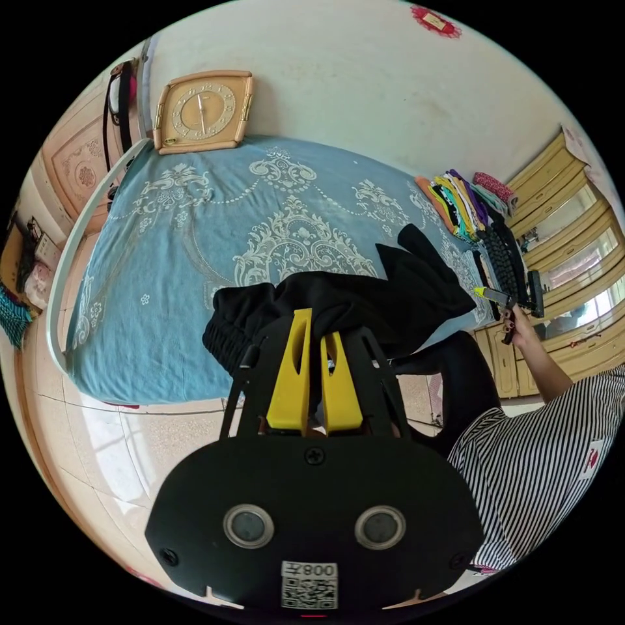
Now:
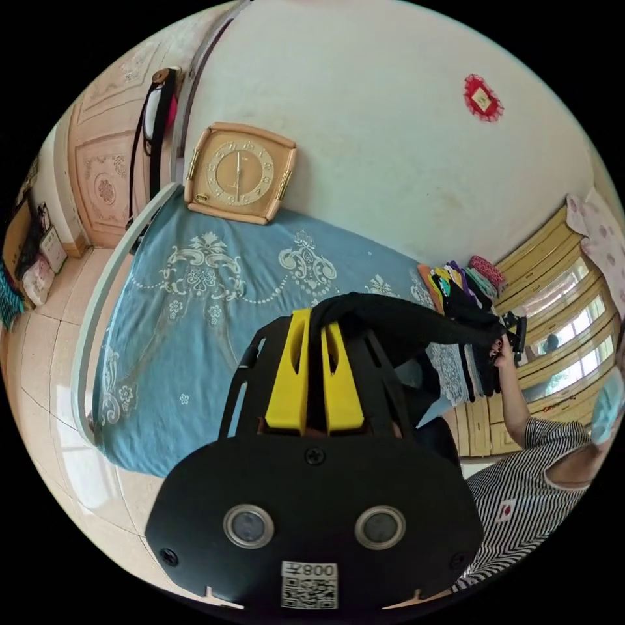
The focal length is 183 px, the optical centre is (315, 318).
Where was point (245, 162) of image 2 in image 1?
[206, 100]
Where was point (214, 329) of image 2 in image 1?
[180, 231]
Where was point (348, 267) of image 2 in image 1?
[331, 171]
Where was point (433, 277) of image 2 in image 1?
[434, 187]
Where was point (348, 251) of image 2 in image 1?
[329, 159]
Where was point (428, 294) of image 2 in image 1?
[430, 205]
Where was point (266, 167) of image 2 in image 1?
[227, 98]
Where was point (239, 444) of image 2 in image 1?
on the gripper
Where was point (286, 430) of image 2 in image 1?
on the gripper
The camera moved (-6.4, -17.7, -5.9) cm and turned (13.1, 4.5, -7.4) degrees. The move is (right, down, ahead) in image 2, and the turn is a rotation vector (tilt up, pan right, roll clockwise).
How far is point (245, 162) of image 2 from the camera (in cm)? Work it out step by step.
Same point in image 1: (206, 100)
Lens distortion: too large to triangulate
Depth ~ 44.1 cm
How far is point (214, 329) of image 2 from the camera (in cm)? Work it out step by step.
Same point in image 1: (180, 231)
Lens distortion: too large to triangulate
Depth ~ 37.4 cm
